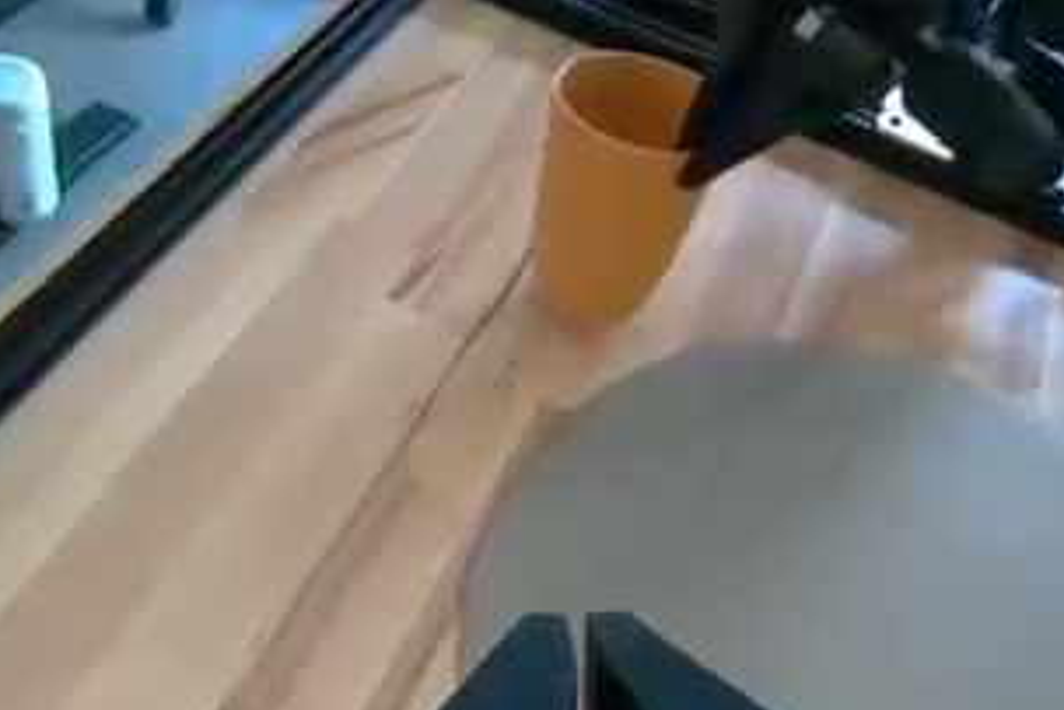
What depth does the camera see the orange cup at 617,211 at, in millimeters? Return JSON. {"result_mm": 481}
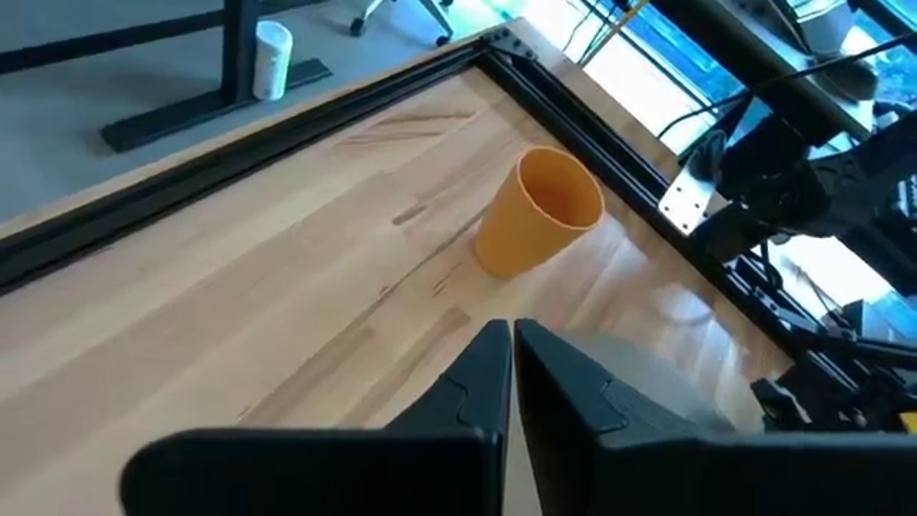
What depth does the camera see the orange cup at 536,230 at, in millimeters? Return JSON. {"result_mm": 345}
